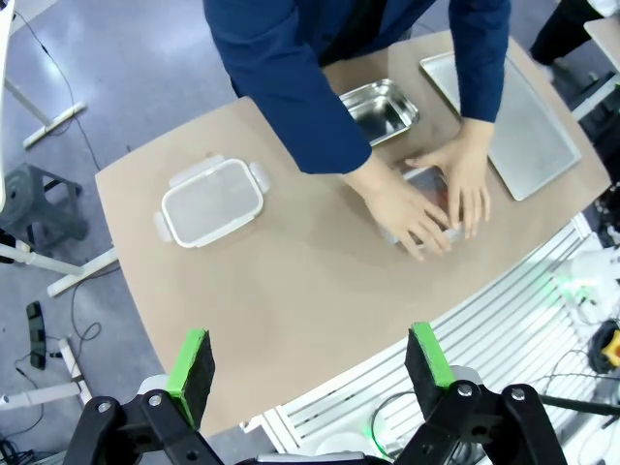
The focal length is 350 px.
Find which of the spot at x=433, y=27 and the tan table seen at x=292, y=281 lies farther from the camera. Answer in JSON. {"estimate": "spot at x=433, y=27"}
Depth reading at the spot at x=526, y=210? Measure in mm. A rough figure will do. Answer in JSON. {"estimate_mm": 687}
depth of the spot at x=42, y=261
Measure in mm. A rough figure will do. Answer in JSON. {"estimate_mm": 1156}
